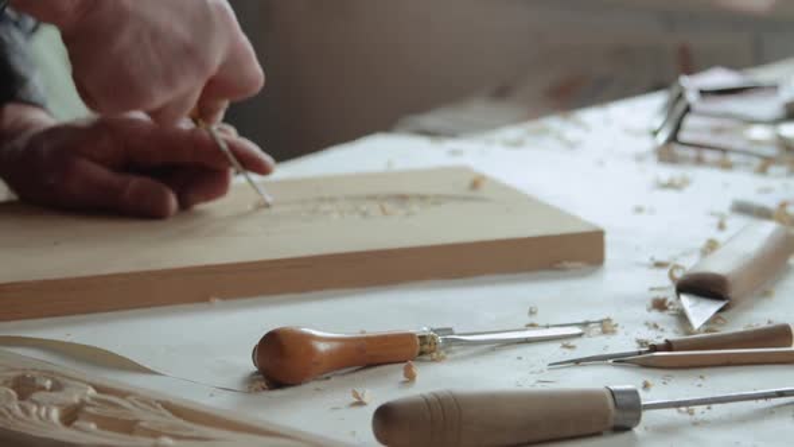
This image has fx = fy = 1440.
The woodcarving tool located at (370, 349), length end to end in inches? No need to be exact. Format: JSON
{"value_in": 7}

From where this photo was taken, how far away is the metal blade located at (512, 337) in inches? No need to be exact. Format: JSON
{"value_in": 31}

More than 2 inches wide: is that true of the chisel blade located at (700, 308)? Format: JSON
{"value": false}

